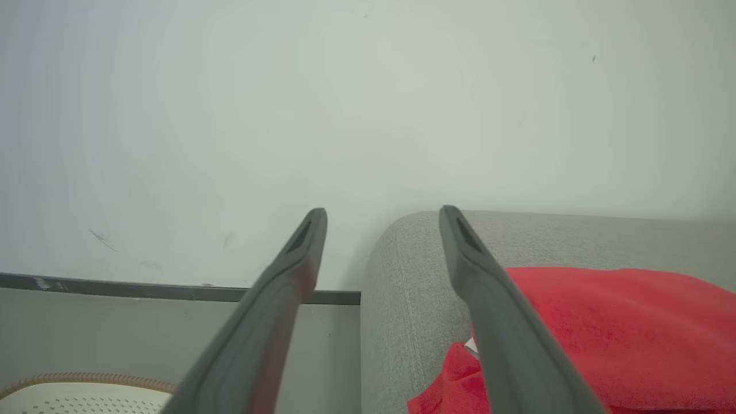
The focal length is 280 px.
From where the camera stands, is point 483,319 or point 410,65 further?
point 410,65

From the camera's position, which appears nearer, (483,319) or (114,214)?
(483,319)

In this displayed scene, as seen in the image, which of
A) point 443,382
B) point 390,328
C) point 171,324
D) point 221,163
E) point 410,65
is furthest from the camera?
point 171,324

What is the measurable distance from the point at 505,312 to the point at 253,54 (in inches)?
16.74

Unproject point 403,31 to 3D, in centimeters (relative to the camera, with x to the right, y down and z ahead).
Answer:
(4.4, -22.5, 36.4)

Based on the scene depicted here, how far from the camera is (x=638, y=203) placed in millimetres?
530

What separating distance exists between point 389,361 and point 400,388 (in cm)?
3.3

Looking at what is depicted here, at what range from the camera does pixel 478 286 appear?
7.6cm

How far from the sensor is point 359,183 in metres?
0.49

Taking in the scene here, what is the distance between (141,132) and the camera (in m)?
0.43

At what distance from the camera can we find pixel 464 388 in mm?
190

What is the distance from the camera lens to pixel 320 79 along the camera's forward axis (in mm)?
394

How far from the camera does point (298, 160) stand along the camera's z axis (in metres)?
0.46

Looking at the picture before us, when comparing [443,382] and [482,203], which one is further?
[482,203]

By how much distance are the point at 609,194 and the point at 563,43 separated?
0.30 m

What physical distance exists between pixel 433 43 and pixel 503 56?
9.9cm

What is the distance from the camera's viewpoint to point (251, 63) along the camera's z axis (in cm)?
37.9

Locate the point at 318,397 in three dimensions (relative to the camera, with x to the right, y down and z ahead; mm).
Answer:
(-92, 348, 510)

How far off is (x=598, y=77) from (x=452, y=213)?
0.47 meters

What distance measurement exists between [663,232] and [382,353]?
1.541ft

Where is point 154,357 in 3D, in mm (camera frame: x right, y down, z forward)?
(-414, 292, 527)

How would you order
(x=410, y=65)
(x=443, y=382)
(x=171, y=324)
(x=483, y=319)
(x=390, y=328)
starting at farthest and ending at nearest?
1. (x=171, y=324)
2. (x=410, y=65)
3. (x=390, y=328)
4. (x=443, y=382)
5. (x=483, y=319)

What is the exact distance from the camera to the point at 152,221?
522mm
